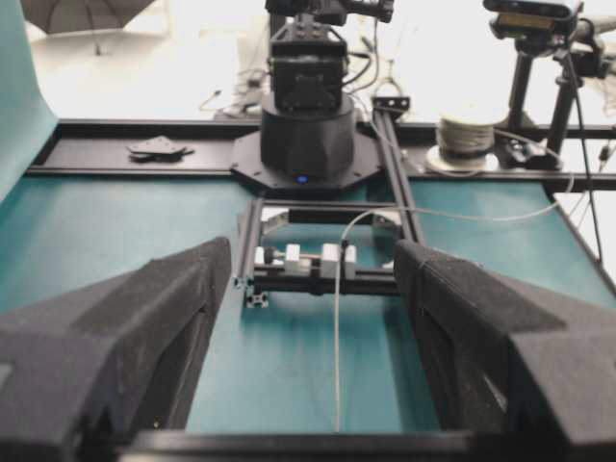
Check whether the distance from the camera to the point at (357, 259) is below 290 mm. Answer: No.
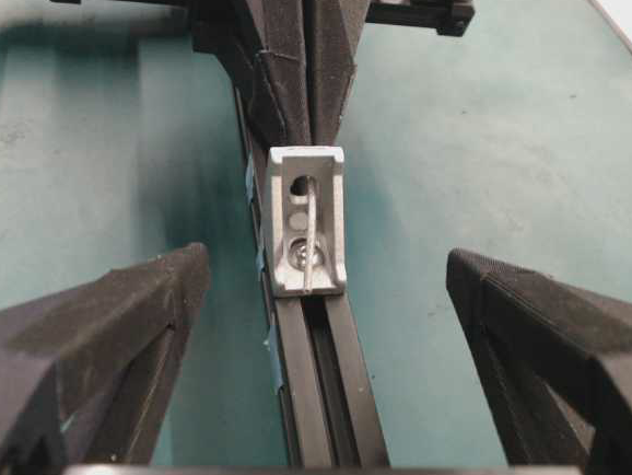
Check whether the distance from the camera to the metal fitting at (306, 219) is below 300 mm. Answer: Yes.
